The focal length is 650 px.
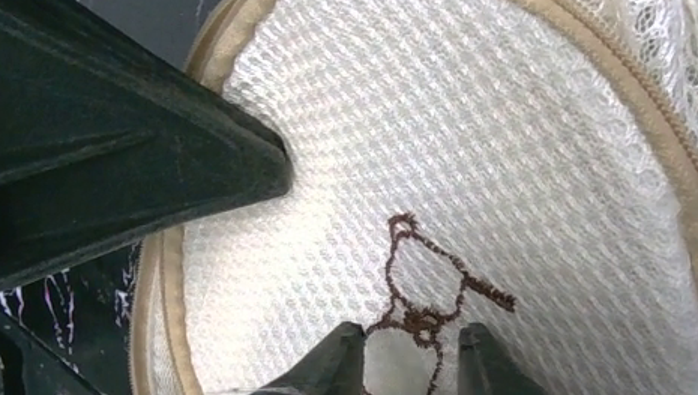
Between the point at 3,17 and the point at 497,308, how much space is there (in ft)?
0.354

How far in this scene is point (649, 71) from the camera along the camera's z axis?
0.100 metres

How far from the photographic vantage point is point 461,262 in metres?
0.135

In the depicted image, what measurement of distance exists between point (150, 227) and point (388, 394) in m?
0.069

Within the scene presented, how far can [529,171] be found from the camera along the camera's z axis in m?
0.119

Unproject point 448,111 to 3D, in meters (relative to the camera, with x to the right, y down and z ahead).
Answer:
(0.020, -0.017, 0.128)

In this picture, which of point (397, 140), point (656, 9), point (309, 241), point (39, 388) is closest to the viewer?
point (656, 9)

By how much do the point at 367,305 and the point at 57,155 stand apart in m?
0.073

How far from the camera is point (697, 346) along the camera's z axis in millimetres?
102

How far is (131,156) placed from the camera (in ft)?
0.506

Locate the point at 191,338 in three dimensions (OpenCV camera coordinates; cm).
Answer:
(-4.6, 4.2, 19.9)

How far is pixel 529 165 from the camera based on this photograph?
4.67 inches

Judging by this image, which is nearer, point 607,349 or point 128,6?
point 607,349

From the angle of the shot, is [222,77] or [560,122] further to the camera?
[222,77]

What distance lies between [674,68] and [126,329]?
0.225 meters

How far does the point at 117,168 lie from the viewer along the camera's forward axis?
6.08 inches

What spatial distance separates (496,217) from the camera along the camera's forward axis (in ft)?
0.415

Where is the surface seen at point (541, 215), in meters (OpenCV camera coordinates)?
(0.036, 0.003, 0.119)

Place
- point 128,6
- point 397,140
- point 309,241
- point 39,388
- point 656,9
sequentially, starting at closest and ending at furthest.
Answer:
point 656,9 < point 397,140 < point 309,241 < point 128,6 < point 39,388

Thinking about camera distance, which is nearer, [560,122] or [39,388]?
[560,122]

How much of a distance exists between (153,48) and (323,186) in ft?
0.290

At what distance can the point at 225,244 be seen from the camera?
0.186 metres

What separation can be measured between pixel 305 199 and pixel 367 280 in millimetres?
26
